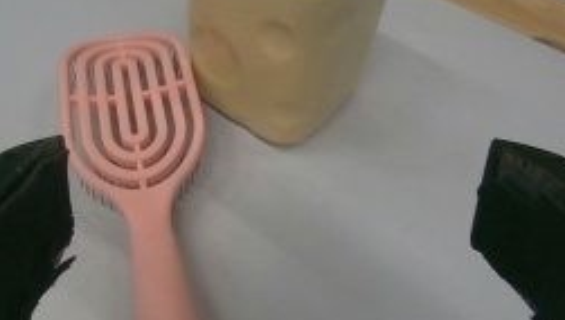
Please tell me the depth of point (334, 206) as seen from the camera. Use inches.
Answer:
10.5
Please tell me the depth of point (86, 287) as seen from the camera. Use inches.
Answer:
8.9
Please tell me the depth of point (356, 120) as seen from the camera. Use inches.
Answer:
11.9
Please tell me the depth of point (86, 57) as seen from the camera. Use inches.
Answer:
10.4
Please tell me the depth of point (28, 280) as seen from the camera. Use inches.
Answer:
2.9
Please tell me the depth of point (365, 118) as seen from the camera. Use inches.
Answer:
12.0
